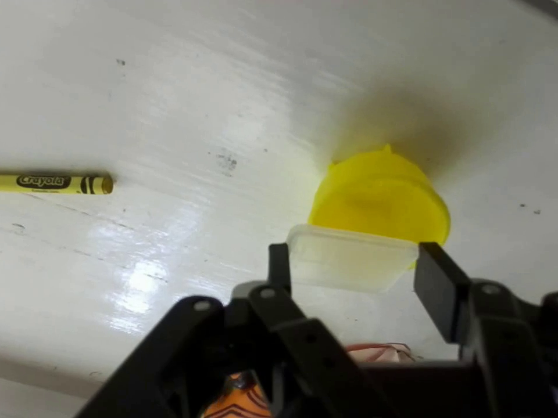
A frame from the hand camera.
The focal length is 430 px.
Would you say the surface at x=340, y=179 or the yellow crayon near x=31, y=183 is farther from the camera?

yellow crayon near x=31, y=183

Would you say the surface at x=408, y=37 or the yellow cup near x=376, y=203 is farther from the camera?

yellow cup near x=376, y=203

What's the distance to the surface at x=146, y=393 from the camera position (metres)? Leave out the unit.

0.085

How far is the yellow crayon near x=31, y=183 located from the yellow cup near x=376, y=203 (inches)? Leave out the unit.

6.7

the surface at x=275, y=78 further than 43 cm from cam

Nope

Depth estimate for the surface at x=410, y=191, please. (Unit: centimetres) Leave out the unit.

17.0

